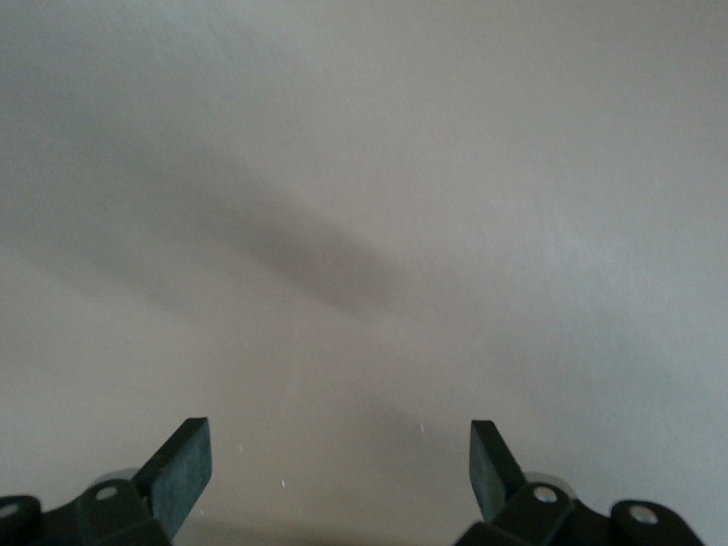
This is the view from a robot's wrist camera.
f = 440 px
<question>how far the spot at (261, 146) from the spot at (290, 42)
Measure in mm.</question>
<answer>50 millimeters.</answer>
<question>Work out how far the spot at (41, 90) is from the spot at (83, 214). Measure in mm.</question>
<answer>62 millimeters.</answer>
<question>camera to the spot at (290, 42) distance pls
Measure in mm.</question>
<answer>209 millimeters.</answer>
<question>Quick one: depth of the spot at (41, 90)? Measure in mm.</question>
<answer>216 millimeters.</answer>
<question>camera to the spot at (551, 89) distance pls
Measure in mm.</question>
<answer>212 millimeters.</answer>
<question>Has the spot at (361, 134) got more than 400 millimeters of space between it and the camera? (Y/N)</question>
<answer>N.</answer>
